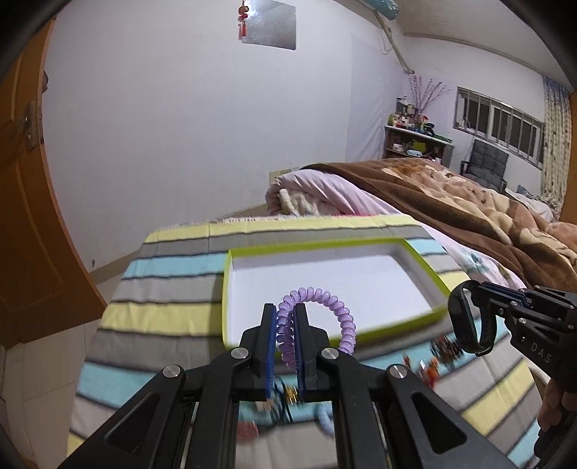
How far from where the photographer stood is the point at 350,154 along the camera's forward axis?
6.039 feet

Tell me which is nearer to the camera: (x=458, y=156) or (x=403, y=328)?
(x=403, y=328)

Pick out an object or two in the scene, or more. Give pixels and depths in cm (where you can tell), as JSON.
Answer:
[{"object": "purple spiral hair tie", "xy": [324, 307]}, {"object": "lime-green tray", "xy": [225, 288], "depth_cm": 24.5}]

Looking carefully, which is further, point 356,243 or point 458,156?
point 458,156

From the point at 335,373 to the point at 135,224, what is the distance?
1.289 m

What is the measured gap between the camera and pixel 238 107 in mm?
1053

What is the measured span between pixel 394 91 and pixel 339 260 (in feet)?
8.518

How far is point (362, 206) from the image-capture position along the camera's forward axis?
0.575 meters

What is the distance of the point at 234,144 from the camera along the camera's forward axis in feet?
3.823

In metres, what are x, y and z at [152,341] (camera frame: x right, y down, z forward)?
(-0.155, 0.103, 0.207)

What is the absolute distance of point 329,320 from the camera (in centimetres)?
24.6

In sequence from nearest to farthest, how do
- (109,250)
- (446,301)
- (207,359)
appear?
(207,359), (446,301), (109,250)

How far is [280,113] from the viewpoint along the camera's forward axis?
4.029ft

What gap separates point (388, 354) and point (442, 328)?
0.311 ft

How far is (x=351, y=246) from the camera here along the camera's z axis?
1.085 ft

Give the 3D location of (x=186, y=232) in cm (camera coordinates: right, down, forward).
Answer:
(-19.3, -3.8, 39.8)

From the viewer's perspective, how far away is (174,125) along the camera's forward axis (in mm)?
901

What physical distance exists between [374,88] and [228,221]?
2159 millimetres
